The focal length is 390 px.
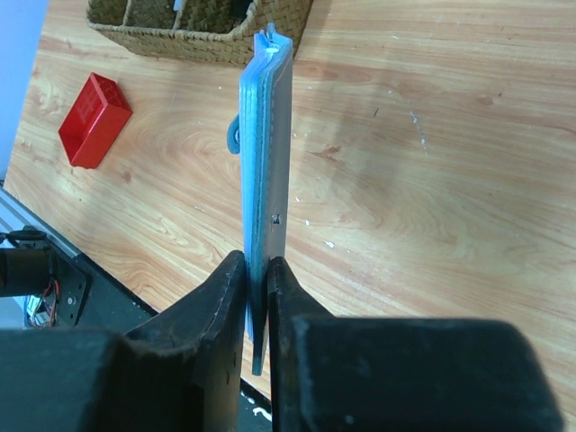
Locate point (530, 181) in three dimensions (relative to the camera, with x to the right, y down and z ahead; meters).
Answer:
(0.142, -0.020, 0.230)

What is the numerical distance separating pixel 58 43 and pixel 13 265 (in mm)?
351

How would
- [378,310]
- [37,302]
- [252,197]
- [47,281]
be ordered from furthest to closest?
[37,302] > [47,281] > [378,310] > [252,197]

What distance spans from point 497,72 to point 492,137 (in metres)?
0.041

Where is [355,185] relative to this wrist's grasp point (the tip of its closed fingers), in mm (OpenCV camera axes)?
(62, -40, 140)

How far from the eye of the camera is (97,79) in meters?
0.448

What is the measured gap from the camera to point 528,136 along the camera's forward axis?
9.14 inches

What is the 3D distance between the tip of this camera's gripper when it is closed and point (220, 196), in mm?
223

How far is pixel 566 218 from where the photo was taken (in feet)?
0.718

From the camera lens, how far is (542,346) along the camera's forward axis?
0.720 feet

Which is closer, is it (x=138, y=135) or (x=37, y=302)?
(x=138, y=135)

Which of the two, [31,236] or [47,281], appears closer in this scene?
[47,281]

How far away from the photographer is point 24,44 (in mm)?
638

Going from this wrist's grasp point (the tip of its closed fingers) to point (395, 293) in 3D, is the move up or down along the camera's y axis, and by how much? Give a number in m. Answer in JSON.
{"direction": "down", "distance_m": 0.036}

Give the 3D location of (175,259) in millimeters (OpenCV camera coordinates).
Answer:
(-115, 44, 390)

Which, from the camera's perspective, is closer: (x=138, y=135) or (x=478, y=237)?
(x=478, y=237)

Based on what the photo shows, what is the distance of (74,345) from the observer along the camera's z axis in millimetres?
33

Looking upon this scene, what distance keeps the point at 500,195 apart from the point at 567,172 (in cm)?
3.5

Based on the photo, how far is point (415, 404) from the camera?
0.099 feet

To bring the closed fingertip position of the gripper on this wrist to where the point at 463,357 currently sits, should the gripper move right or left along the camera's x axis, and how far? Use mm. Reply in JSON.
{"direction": "right", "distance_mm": 27}

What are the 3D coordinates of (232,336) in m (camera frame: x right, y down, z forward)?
(-0.015, 0.033, 0.106)

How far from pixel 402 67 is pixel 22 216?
1.974ft

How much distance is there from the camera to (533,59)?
9.22 inches

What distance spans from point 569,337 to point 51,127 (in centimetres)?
65.1

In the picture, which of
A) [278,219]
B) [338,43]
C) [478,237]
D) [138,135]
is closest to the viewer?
[278,219]

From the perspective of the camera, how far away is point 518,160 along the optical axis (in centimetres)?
23.4

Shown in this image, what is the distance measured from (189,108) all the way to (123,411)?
0.390 metres
